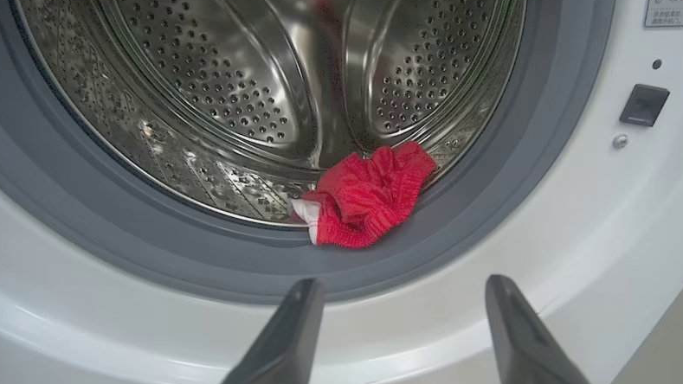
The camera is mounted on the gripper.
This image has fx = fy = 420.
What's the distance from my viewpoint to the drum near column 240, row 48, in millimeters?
575
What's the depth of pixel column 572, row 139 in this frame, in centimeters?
23.7
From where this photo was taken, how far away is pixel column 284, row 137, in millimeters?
634
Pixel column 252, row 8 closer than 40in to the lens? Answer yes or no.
Yes
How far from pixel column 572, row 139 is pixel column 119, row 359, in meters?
0.335
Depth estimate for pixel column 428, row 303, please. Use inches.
11.8
